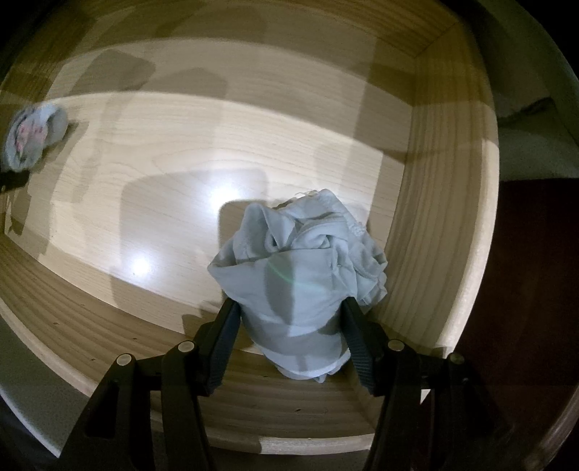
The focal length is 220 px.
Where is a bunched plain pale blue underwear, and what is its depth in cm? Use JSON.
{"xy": [300, 268], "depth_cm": 9.0}
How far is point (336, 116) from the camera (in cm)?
12.8
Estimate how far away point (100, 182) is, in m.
0.116
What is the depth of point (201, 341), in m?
0.076
